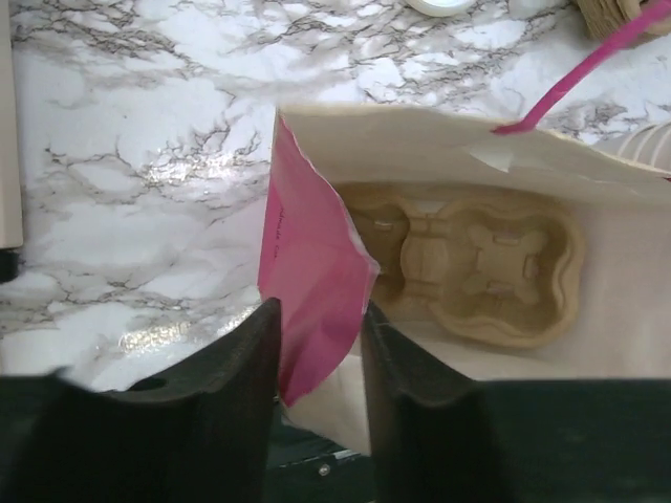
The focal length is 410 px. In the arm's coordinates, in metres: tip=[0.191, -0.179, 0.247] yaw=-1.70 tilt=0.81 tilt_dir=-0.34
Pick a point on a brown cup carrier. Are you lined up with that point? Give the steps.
Brown cup carrier: pixel (488, 264)
Where the gripper would land if it went straight down: (320, 308)
Offset right in the image: about 0.152 m
Offset up in the image: about -0.002 m
Image right, in the arm's axes = (cos(yaw), sin(yaw)) = (cos(-1.70), sin(-1.70)) = (-0.129, -0.992)
Image up, in the arm's axes = (-sin(yaw), cos(yaw)) = (0.992, -0.129)
Move = offset right * image right + offset up * image up = 0.152 * (-0.129, -0.992) + (-0.002) * (0.992, -0.129) = (-0.022, -0.151) m
Target = tip + move = (0.191, -0.179) + (-0.022, -0.151) = (0.169, -0.330) m
Distance to move = sqrt((-0.022)^2 + (-0.151)^2) = 0.153 m
Lined up (within 0.02 m)? 0.153 >= 0.02, so no
